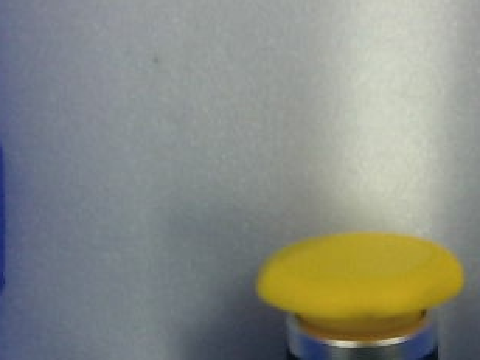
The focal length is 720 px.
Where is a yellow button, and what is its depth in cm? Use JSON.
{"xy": [364, 284], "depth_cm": 13.3}
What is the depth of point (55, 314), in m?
0.160
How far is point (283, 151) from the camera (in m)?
0.153
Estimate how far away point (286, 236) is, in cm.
15.7
